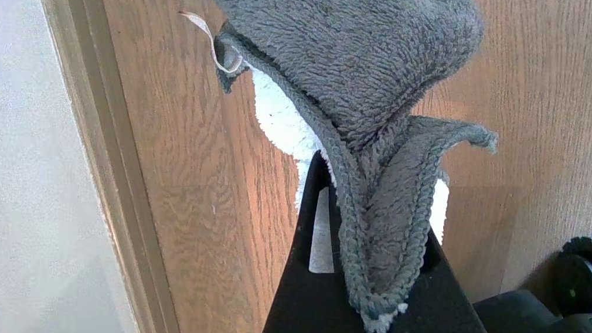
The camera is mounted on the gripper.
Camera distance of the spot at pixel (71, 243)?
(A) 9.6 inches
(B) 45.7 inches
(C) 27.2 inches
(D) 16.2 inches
D

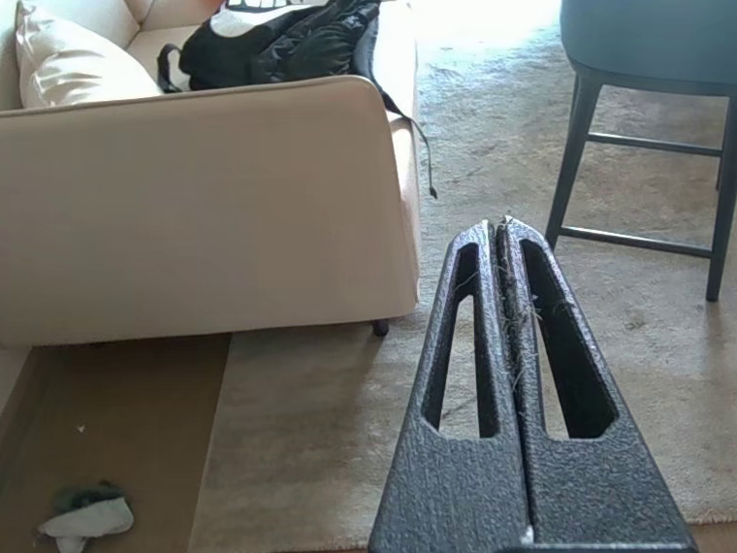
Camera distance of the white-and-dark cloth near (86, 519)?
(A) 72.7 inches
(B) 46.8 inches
B

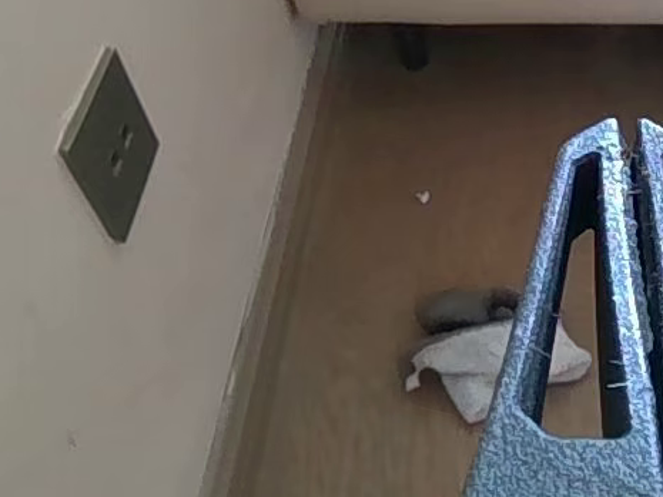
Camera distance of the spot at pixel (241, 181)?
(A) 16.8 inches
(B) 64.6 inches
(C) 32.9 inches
C

